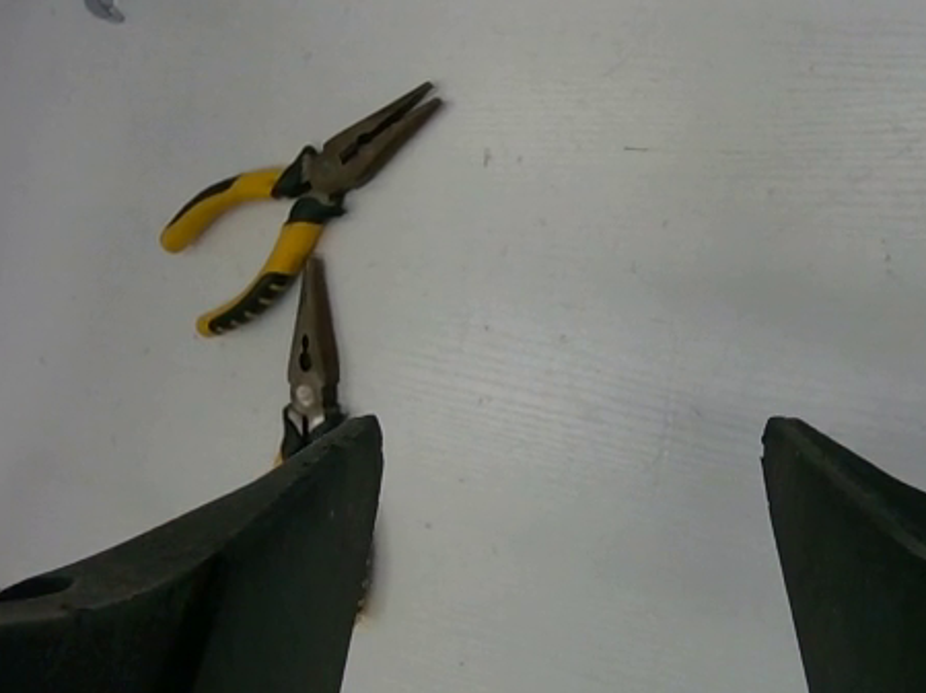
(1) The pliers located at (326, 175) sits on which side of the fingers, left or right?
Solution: Left
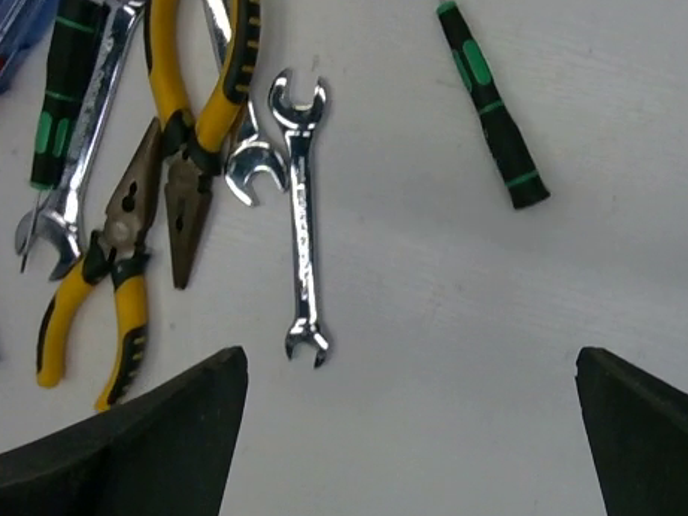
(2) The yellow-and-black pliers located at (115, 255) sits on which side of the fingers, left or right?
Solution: Left
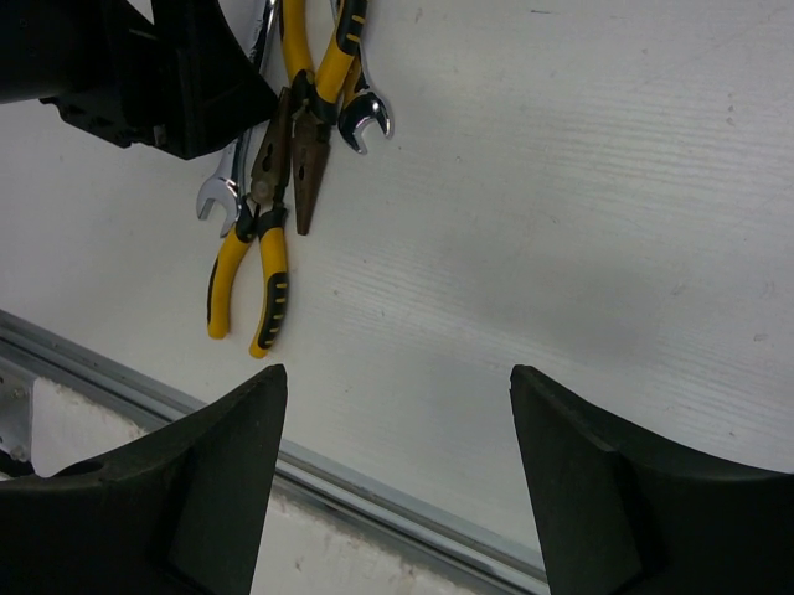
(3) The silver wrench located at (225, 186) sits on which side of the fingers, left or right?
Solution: Left
